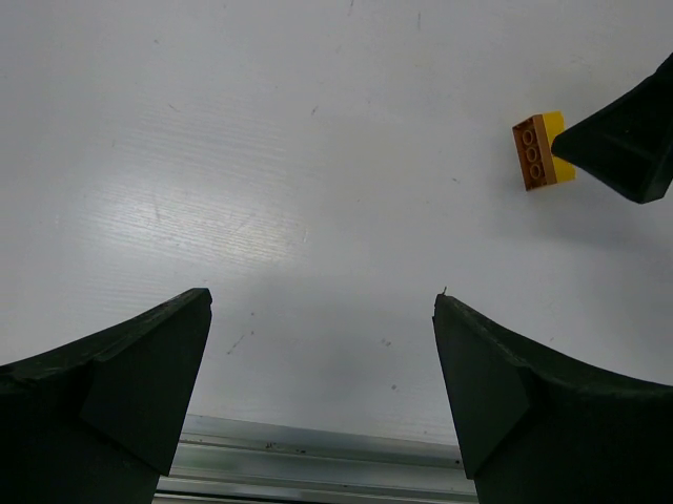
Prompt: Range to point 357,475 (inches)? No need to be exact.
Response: roughly 14 in

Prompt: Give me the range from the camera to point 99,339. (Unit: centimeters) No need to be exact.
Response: roughly 10 cm

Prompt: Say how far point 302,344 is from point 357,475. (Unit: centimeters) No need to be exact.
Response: roughly 13 cm

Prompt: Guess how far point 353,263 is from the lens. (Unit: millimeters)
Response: roughly 361 mm

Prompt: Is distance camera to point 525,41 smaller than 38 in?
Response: yes

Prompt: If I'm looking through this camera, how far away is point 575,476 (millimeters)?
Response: roughly 64 mm

